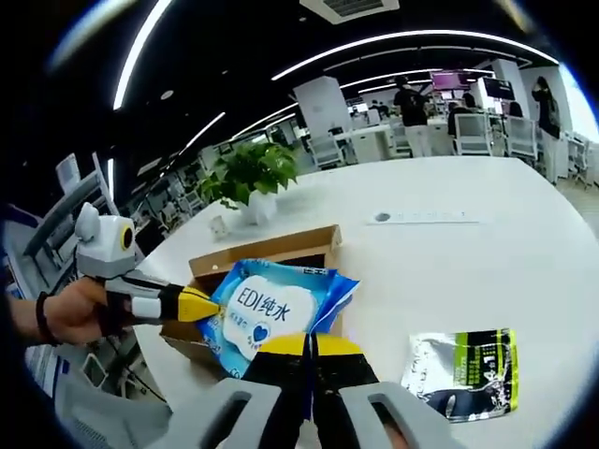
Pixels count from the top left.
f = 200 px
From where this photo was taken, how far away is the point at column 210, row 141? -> 5119 mm.
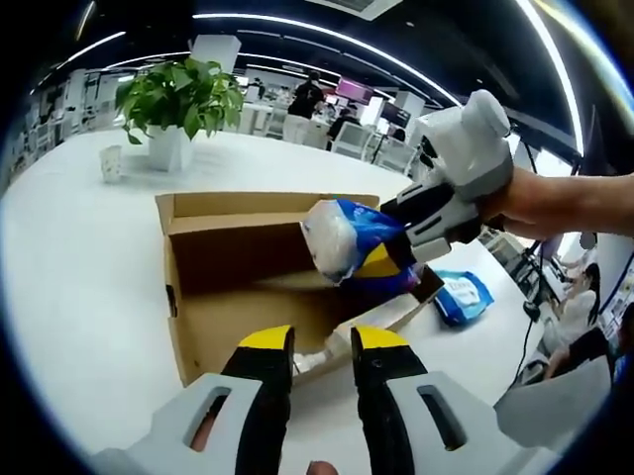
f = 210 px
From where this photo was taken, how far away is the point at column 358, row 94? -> 2833 mm.
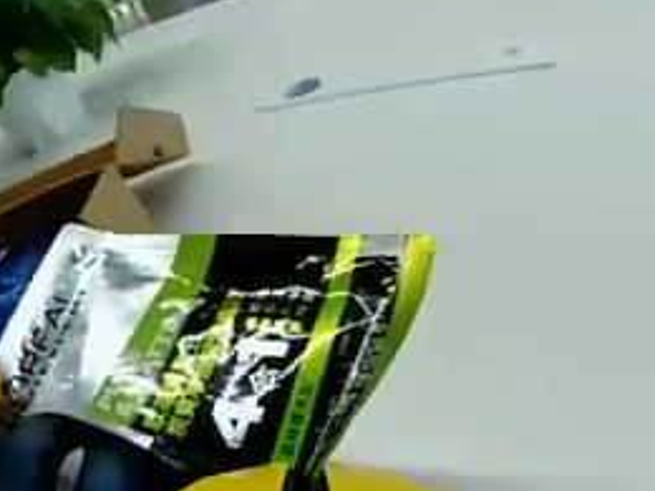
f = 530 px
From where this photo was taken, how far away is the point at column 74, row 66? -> 682 mm.
